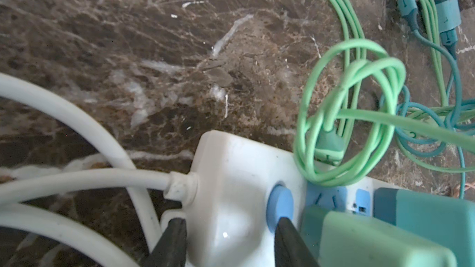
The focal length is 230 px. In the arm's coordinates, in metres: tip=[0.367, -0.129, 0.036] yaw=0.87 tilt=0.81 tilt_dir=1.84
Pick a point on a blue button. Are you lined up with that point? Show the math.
Blue button: at (281, 202)
Where the gripper would land, going straight down: (227, 234)
Gap right in the picture ≈ 0.024 m
Gap up in the picture ≈ 0.010 m
Picture right, in the arm's axes = (cos(yaw), sin(yaw)) = (cos(0.87), sin(0.87)) = (0.645, 0.764)
Picture up, in the arm's axes = (-sin(yaw), cos(yaw)) = (-0.764, 0.645)
Move = gap right × picture right + gap up × picture up = 0.024 × (0.645, 0.764) + 0.010 × (-0.764, 0.645) = (0.008, 0.025) m
Target = tip + move = (0.367, -0.129) + (0.008, 0.025) = (0.375, -0.104) m
Length of the move = √(0.008² + 0.025²) = 0.026 m
Lined up (within 0.02 m)? 0.026 ≥ 0.02, so no
